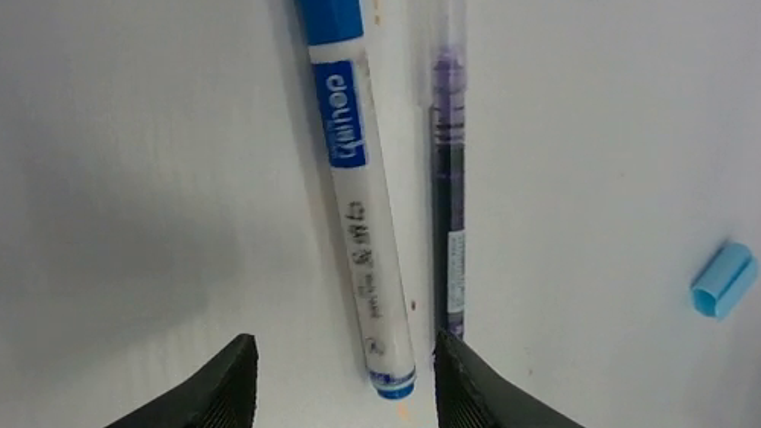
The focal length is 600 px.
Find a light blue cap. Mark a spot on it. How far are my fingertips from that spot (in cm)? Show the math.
Where the fingertips would meet: pixel (343, 345), depth ~ 14.9 cm
Light blue cap: pixel (728, 276), depth ~ 31.7 cm
Ahead = object depth - fingertip depth = 31.7 - 14.9 = 16.8 cm
Right of the fingertips ~ 20.5 cm
Down from the fingertips ~ -1.5 cm
Total distance = sqrt(ahead**2 + right**2 + down**2) = sqrt(16.8**2 + 20.5**2 + (-1.5)**2) = 26.5 cm
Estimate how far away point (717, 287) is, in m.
0.315
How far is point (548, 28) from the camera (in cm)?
20.5
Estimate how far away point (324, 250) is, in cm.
17.8
